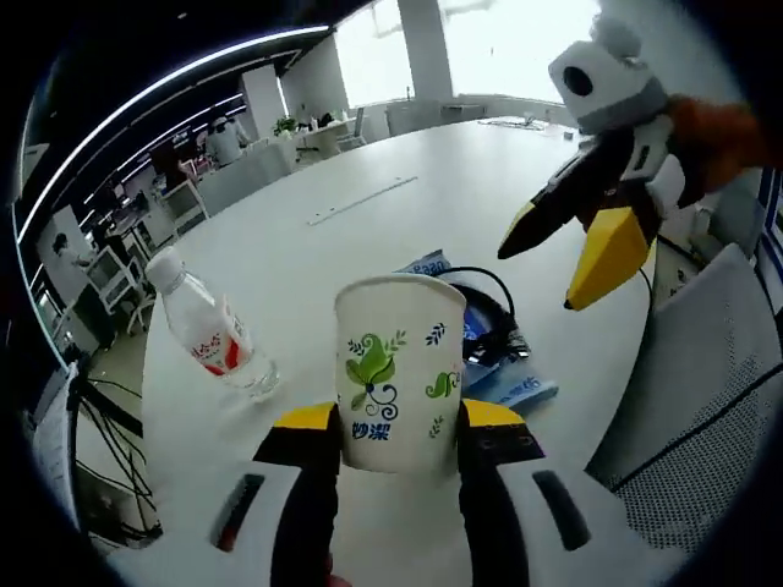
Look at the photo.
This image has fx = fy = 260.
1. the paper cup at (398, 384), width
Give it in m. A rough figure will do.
about 0.05 meters
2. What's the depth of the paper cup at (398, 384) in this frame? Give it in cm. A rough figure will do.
about 9 centimeters
